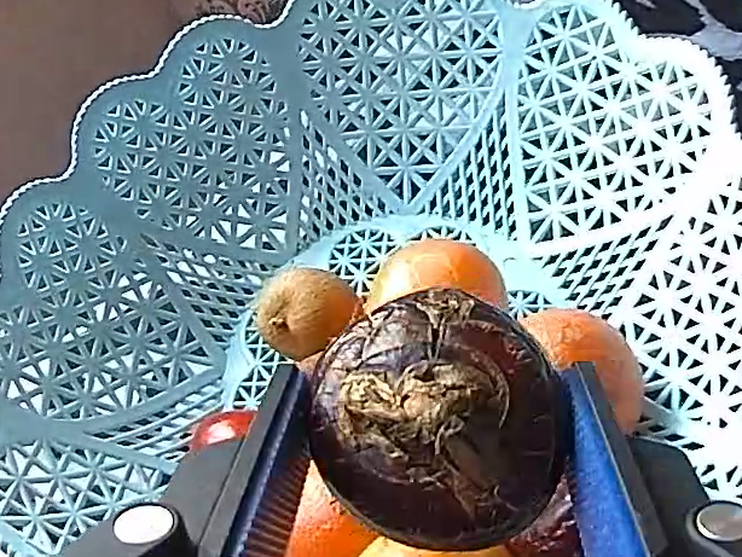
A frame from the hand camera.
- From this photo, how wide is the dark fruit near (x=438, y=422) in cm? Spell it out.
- four centimetres
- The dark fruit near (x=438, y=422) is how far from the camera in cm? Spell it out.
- ten centimetres
